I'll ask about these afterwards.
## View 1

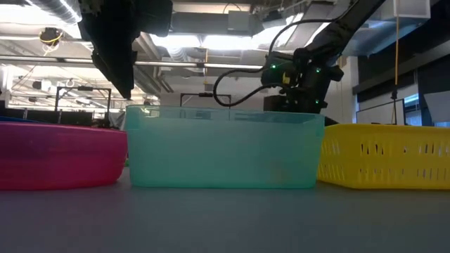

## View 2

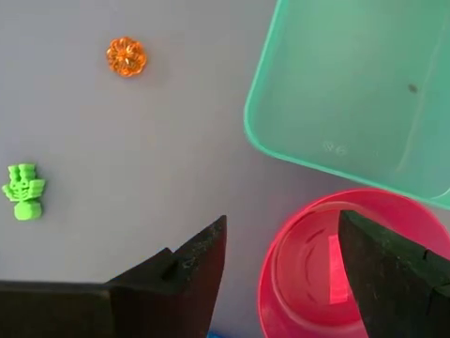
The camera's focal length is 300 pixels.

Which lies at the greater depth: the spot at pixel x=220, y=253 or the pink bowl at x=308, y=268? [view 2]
The pink bowl at x=308, y=268.
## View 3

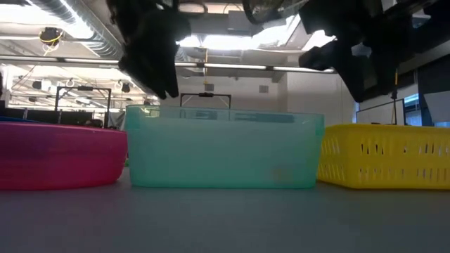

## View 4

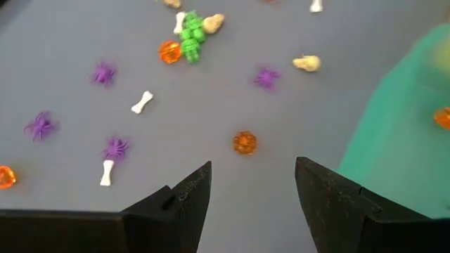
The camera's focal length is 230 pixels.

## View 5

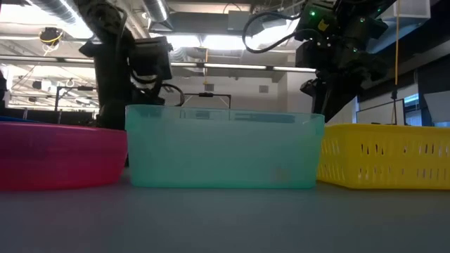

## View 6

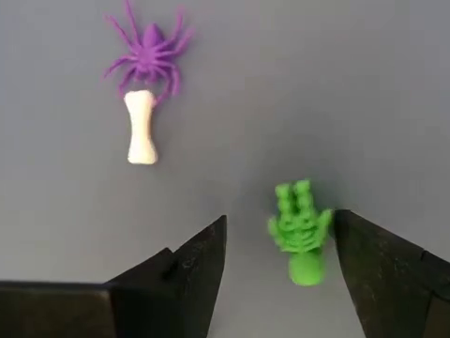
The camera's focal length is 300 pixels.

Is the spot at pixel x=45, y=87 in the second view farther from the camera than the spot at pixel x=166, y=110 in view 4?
Nope.
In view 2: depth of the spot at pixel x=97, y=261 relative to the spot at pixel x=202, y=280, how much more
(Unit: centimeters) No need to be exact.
13 centimetres.
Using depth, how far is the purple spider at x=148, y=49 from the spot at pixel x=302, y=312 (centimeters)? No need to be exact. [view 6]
11 centimetres.
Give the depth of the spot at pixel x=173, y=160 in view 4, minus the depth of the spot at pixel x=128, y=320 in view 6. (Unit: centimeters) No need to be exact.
19 centimetres.
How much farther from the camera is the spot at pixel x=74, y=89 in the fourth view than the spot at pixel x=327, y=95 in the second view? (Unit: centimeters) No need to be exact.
4 centimetres.
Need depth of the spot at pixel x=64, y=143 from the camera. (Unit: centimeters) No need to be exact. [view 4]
24 centimetres.
